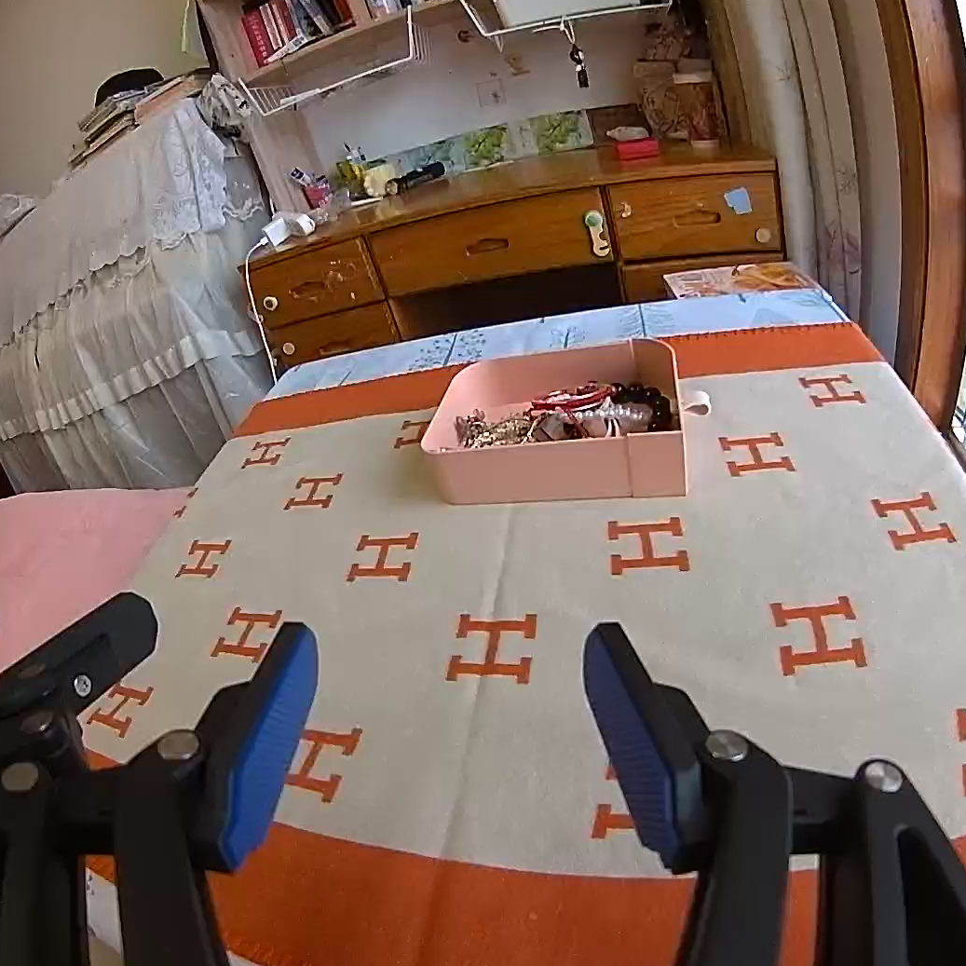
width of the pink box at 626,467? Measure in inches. 7.4 inches
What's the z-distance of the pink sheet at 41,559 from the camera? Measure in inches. 32.2 inches
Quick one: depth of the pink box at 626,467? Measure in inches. 13.5 inches
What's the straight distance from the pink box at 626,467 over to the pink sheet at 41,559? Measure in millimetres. 974 millimetres
